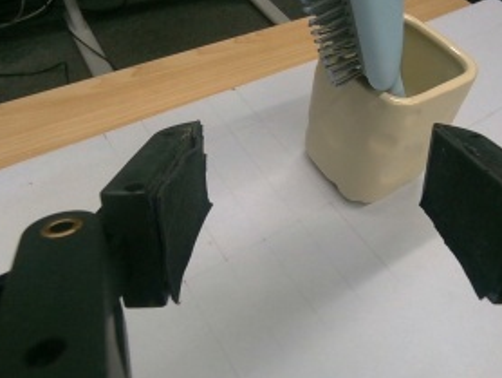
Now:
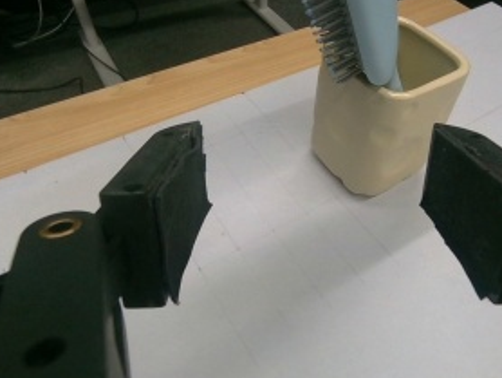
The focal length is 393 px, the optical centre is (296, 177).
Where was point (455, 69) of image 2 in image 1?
[462, 73]
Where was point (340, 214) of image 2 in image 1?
[334, 222]
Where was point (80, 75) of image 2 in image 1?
[65, 59]
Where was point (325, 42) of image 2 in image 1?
[324, 42]
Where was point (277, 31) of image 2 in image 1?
[271, 20]
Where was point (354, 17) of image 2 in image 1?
[358, 16]
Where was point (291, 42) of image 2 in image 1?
[286, 34]
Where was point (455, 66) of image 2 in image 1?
[462, 69]
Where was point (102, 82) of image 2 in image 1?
[88, 68]
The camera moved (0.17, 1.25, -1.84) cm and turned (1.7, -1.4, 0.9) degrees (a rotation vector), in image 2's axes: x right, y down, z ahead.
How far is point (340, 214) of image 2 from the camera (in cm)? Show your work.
Same point in image 1: (334, 222)
Lens distortion: small
With the camera's turn undone = (334, 222) rotated by (-1.7, 1.4, -0.9) degrees = (345, 233)
Shift in y = 233 - 214 = 19 px
Pixels from centre = 233 - 177 = 56 px
Depth = (focal length · move down - pixels from centre · move ahead) / shift = (393 · 1.25 - 56 · (-1.84)) / 19 = (491.25 - (-103.04)) / 19 = 594.29 / 19 = 31.3 cm
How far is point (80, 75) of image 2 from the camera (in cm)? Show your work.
Same point in image 1: (65, 59)
Lens distortion: small
With the camera's turn undone = (65, 59) rotated by (-1.7, 1.4, -0.9) degrees = (78, 77)
Shift in x = 78 - 80 = -2 px, too small to triangulate
Estimated depth ≈ 143.9 cm
